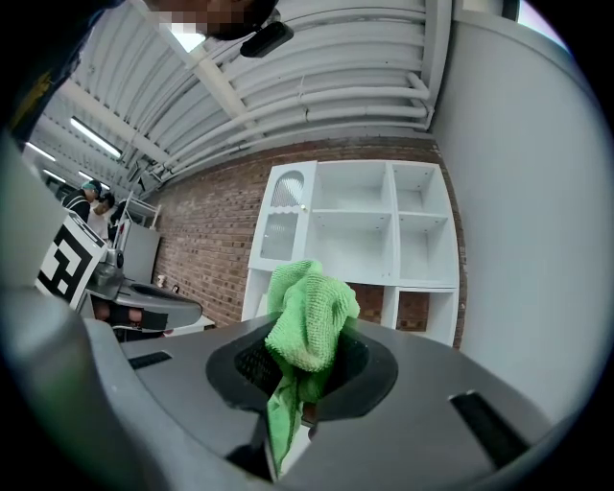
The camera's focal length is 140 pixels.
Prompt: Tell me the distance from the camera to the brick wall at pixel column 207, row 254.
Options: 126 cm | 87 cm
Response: 126 cm

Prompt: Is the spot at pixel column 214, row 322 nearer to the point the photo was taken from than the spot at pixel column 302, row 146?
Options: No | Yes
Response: Yes

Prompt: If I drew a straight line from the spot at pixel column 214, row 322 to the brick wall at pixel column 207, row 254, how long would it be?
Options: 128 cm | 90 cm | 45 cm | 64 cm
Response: 64 cm

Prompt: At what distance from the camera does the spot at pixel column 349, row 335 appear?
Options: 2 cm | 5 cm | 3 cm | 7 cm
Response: 7 cm

